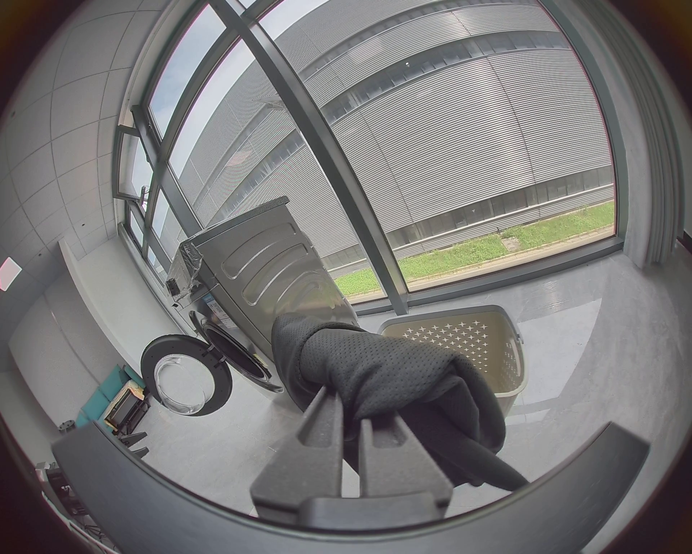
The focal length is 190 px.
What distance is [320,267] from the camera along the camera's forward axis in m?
0.690

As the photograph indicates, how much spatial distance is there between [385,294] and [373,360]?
1.124 m

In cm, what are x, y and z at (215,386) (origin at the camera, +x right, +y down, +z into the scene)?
(-61.9, 52.1, 69.3)

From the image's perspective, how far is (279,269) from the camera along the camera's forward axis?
53.7 centimetres

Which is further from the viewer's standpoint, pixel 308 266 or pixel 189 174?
pixel 189 174

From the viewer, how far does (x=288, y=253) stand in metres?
0.580

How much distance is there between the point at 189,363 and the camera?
0.621 metres

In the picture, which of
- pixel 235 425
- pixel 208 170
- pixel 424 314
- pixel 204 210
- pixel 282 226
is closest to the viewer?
pixel 424 314

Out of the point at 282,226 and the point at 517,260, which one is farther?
the point at 517,260

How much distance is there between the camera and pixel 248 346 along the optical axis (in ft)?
1.465

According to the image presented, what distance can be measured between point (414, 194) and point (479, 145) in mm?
379

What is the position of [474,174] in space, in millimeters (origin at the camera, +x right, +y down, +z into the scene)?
(569, -457, 673)

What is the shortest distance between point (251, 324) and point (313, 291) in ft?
0.830

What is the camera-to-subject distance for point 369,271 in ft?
3.717

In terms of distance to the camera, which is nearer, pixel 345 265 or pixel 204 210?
pixel 345 265

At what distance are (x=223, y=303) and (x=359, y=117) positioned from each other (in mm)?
928

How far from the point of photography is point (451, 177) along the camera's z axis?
0.722m

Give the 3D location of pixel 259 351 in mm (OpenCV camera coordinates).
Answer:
(-223, 191, 435)

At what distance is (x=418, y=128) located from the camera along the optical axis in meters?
0.655

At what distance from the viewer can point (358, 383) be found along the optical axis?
0.072 metres

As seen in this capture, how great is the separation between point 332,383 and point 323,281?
0.611 metres

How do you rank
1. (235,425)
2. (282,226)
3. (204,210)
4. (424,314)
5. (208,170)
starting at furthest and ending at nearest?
(204,210) > (208,170) > (235,425) > (282,226) > (424,314)

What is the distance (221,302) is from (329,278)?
0.415 meters
